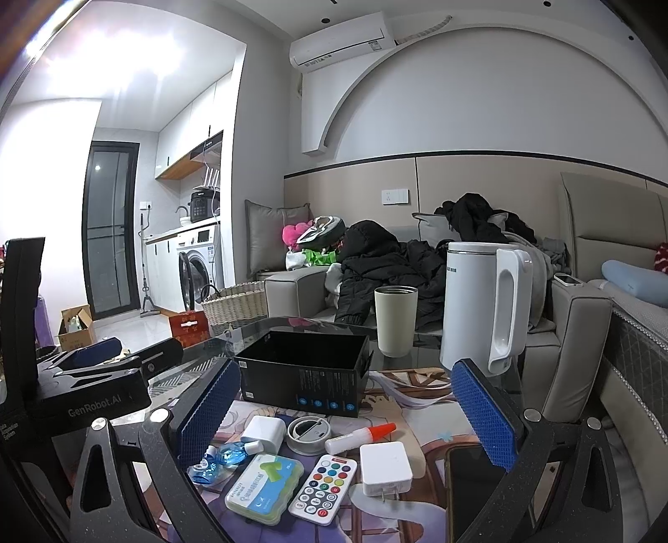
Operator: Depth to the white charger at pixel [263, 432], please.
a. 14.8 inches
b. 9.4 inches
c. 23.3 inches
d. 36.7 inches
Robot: b.
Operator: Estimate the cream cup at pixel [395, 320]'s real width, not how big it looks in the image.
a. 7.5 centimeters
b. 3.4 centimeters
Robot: a.
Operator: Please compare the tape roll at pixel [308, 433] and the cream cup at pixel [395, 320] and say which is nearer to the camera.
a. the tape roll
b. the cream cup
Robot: a.
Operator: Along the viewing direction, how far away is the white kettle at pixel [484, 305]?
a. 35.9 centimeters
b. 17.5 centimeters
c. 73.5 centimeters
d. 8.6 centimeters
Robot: a.
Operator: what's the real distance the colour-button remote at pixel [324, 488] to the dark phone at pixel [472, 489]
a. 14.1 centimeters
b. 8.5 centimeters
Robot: a.
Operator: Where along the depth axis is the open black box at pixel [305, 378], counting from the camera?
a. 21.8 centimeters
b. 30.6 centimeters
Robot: b.
